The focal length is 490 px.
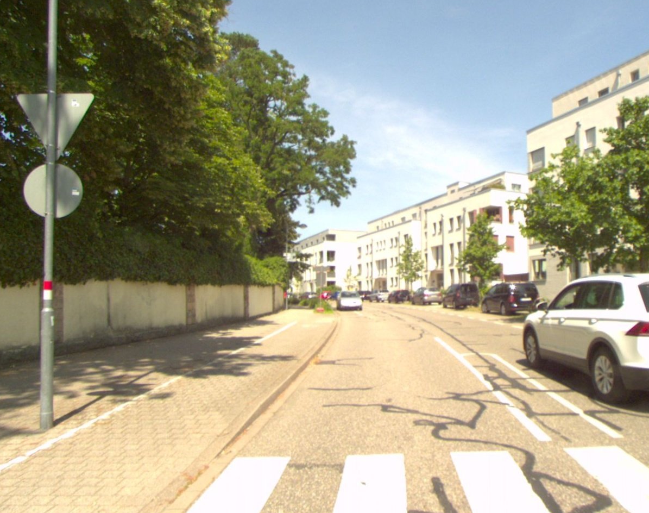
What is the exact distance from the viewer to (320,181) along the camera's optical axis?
32.1 m

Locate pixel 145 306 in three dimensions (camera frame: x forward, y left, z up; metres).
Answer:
(13.51, 4.52, -1.35)

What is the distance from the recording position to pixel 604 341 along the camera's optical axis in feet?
18.4

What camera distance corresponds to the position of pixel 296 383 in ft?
28.6

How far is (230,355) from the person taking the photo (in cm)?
1143

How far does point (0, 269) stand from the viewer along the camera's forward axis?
8997 mm

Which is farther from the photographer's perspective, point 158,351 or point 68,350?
point 158,351

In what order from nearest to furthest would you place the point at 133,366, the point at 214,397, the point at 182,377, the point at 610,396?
the point at 610,396 < the point at 214,397 < the point at 182,377 < the point at 133,366

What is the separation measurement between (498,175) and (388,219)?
2705cm

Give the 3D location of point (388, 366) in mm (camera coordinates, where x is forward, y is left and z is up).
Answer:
(10039, -1398, -2302)

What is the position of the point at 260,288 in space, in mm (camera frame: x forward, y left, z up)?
(24086, 2848, -1572)

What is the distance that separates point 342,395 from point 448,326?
477 inches

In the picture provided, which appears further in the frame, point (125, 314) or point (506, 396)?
point (125, 314)

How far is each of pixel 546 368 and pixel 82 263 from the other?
923 centimetres

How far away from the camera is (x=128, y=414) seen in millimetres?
6537

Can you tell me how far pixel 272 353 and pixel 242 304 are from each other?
370 inches

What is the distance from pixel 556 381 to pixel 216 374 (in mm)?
5914

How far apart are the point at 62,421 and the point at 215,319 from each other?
11676mm

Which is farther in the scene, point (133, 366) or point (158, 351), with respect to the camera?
point (158, 351)

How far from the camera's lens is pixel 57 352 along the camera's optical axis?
406 inches

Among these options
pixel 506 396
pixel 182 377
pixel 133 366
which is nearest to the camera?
pixel 506 396

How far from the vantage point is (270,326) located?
19.5m

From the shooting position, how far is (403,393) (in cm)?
747
